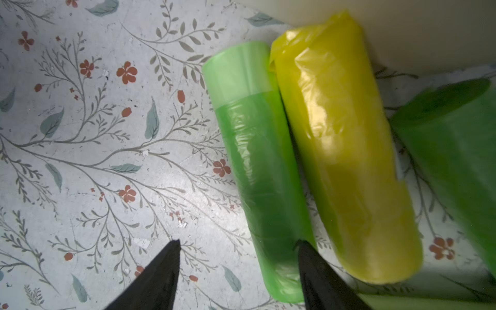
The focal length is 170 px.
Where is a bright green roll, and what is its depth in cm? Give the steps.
Position in the image: (241, 85)
Endpoints: (235, 181), (297, 166)
Span in pixels = sqrt((297 - 235)^2 + (181 - 166)^2) = 64 px
Real span: about 3.8 cm
Depth = focal length * real span / span in pixels = 170 * 3.8 / 64 = 10.1 cm
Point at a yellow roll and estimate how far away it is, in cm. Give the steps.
Position in the image: (319, 60)
Endpoints: (309, 26), (384, 283)
Span in pixels = sqrt((384 - 309)^2 + (283 - 26)^2) = 268 px
Real span: about 13.3 cm
Depth = focal length * real span / span in pixels = 170 * 13.3 / 268 = 8.4 cm
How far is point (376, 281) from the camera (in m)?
0.099
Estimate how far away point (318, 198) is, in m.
0.107
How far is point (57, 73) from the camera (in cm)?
14.8
